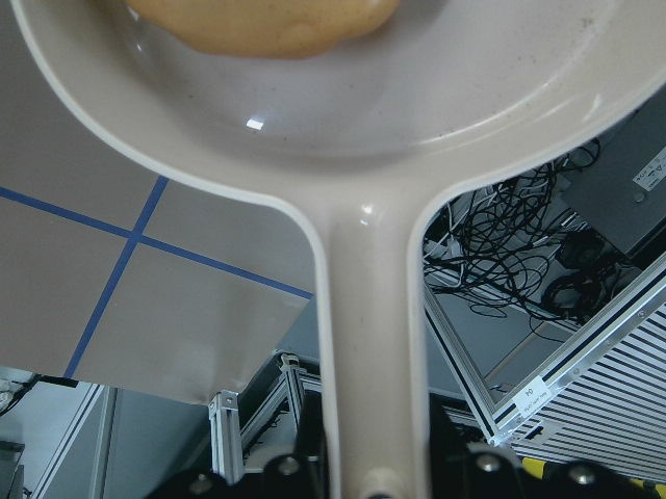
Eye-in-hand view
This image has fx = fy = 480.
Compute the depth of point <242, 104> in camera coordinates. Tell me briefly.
About 182 millimetres from the camera.

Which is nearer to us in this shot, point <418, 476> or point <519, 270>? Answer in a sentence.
Point <418, 476> sits closer.

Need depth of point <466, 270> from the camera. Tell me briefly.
Roughly 1484 millimetres from the viewpoint.

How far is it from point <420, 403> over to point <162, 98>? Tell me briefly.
About 138 millimetres apart.

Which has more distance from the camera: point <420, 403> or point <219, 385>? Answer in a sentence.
That would be point <219, 385>.

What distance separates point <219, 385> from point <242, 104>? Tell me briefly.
Just about 562 millimetres.

